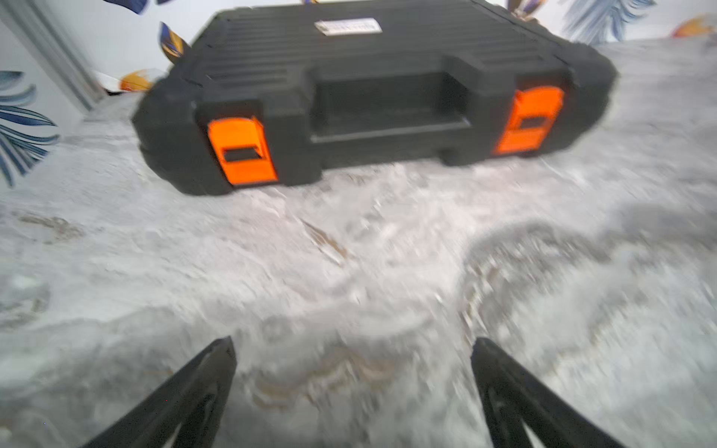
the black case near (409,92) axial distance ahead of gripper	16.8 centimetres
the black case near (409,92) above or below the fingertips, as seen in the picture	above
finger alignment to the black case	right by 4.7 centimetres, up by 7.7 centimetres
